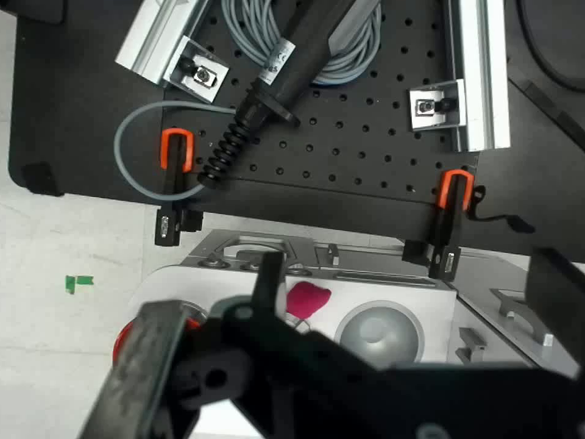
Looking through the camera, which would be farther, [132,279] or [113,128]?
[132,279]

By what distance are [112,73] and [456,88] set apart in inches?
12.40

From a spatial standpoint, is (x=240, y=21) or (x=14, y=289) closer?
(x=240, y=21)

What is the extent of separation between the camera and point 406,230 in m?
0.444

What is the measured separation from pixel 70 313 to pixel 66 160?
0.945 metres

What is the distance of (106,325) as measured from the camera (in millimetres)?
1259

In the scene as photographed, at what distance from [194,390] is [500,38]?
1.271ft

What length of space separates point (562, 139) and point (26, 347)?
4.475 feet

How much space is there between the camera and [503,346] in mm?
589

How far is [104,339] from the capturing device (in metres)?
1.265

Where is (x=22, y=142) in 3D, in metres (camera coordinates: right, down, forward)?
(-0.254, -0.073, 0.446)

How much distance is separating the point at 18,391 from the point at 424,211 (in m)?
1.314

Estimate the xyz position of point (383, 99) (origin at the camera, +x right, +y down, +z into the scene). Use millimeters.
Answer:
(86, -113, 415)

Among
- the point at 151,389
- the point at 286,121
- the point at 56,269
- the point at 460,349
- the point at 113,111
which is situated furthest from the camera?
the point at 56,269

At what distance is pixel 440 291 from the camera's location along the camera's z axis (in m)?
0.755

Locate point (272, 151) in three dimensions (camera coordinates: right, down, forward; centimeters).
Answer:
(-1.9, -6.4, 42.6)

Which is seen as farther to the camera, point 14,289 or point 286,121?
point 14,289

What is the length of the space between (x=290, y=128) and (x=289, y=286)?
1.306ft

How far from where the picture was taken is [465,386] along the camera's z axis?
0.292 feet

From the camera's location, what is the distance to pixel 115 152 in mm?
422

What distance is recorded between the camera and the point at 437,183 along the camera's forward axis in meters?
0.423

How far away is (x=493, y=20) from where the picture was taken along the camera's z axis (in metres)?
0.372

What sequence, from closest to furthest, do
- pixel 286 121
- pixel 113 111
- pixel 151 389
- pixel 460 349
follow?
pixel 151 389 < pixel 286 121 < pixel 113 111 < pixel 460 349
